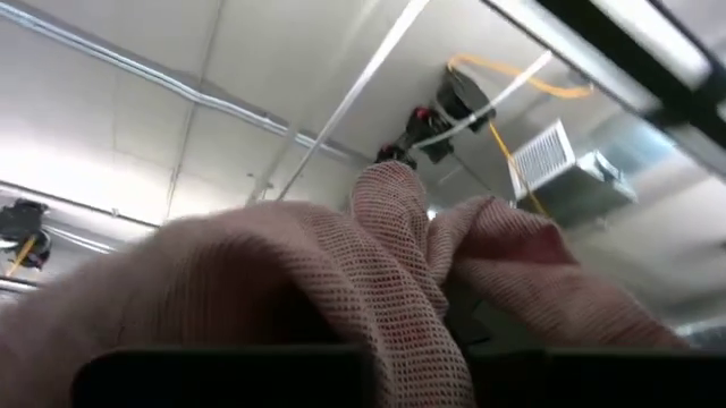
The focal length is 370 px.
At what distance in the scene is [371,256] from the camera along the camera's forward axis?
8.3 cm

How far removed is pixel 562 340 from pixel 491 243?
3.3 cm

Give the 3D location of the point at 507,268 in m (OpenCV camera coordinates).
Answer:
(0.045, 0.019, 0.116)

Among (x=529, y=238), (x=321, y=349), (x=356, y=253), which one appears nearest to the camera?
(x=321, y=349)

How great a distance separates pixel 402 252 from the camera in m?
0.089

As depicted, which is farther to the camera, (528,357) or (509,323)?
(509,323)

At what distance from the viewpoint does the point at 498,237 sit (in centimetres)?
11.6

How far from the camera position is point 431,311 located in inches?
2.85

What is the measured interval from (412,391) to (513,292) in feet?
0.192

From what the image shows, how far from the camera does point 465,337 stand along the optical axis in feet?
0.200

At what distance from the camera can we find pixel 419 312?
2.80 inches

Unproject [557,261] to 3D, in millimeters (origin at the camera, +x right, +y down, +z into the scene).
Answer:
(61, 17, 116)

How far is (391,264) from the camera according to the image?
82 millimetres

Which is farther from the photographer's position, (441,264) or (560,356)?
(441,264)

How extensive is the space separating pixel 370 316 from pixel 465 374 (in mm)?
19

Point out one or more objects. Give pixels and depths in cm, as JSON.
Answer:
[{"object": "pink cloth", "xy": [374, 282], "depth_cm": 8.0}]

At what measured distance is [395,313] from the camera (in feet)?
0.232

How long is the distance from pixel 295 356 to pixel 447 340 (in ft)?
0.130
